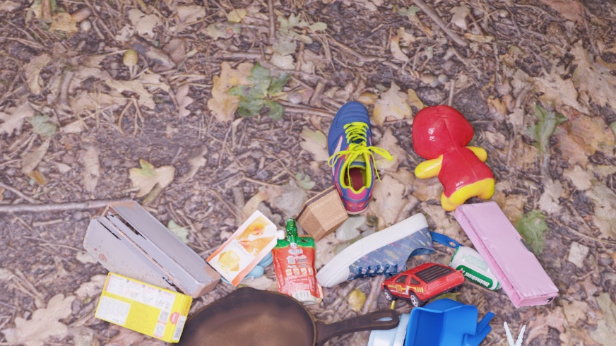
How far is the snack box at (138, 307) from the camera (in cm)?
101.9
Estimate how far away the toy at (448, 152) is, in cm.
124.1
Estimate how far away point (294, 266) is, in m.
1.092
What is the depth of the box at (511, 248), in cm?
115.2
